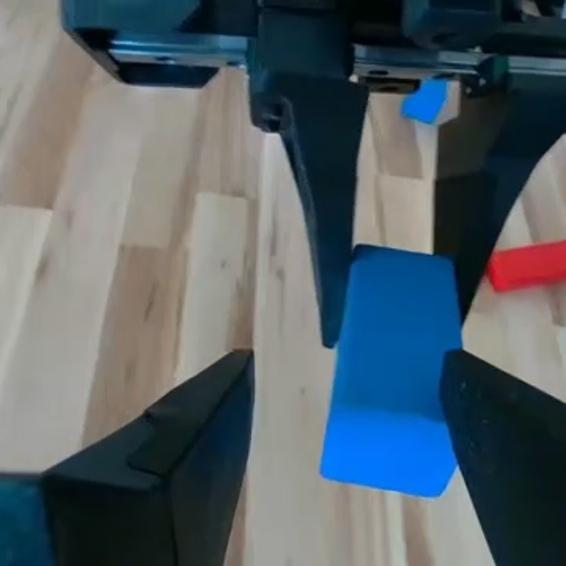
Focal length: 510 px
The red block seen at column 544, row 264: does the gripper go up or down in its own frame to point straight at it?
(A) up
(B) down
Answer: (B)
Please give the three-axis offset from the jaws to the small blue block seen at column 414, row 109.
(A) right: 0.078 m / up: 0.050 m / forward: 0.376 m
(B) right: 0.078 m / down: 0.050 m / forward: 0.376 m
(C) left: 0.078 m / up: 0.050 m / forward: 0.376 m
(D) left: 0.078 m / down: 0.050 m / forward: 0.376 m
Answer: (A)
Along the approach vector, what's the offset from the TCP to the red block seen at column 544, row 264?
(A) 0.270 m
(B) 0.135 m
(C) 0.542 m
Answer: (A)
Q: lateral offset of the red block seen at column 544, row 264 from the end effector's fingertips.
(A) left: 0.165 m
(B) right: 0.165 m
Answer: (B)
